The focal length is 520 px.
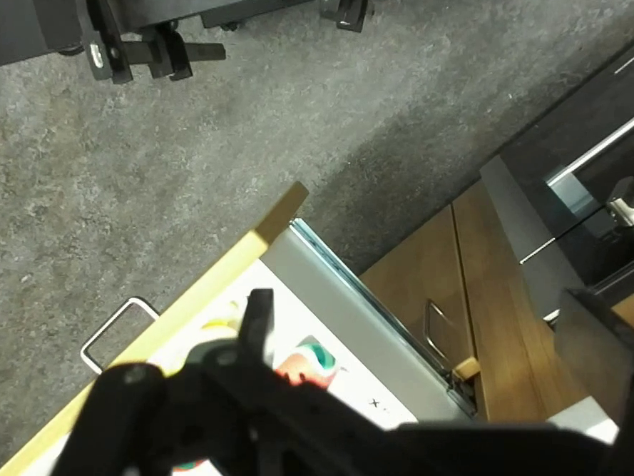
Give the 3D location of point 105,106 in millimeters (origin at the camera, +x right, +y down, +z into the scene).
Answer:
(-515, -320, 1268)

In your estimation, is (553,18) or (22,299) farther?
(22,299)

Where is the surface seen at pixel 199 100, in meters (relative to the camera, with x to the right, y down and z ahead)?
(-0.275, -0.322, 1.219)

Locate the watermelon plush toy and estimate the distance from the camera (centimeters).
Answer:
[309, 365], 47.4 centimeters

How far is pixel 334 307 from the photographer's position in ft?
1.496

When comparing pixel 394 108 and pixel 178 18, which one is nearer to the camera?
pixel 178 18

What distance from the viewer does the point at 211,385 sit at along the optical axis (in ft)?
0.357

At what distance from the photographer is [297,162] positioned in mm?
1224

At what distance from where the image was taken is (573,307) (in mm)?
148

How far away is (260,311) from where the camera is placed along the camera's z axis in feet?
0.452

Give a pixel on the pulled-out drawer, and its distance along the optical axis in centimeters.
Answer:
(197, 300), 39.8 centimeters

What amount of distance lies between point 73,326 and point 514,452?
5.352 feet

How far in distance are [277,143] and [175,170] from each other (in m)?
0.276

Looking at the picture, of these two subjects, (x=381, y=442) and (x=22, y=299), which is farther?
(x=22, y=299)

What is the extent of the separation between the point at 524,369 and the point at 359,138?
794 millimetres

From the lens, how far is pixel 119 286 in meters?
1.444

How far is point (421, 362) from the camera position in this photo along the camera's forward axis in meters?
0.506

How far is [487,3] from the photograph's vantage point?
1.040 meters

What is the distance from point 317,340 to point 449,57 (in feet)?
2.724
